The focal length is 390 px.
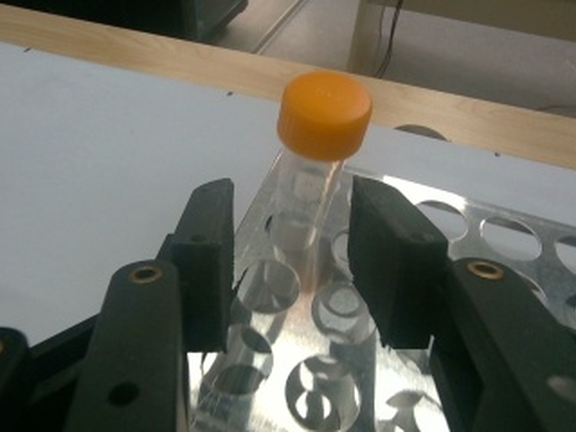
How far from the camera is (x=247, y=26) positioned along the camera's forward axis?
1.921 metres

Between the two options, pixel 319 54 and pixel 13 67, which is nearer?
pixel 13 67

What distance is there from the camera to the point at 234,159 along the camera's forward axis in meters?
0.262

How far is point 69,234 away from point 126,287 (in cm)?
17.5

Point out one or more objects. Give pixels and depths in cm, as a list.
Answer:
- metal rack (513, 243): 22.4 cm

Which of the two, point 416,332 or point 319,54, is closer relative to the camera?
point 416,332

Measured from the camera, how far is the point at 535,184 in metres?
0.266

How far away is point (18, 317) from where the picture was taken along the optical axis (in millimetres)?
180

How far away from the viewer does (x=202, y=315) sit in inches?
3.09

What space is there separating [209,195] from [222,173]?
160 millimetres

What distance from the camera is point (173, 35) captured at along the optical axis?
136.7cm

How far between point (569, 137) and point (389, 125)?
147 millimetres

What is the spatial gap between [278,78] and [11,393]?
35.4 cm

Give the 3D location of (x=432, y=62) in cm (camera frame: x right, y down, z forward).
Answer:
(65.2, -69.7, 180.5)

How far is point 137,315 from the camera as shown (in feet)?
0.194

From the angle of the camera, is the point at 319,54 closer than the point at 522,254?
No

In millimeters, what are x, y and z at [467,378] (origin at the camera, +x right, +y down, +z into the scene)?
(32, 29, 71)

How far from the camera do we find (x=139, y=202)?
0.760ft
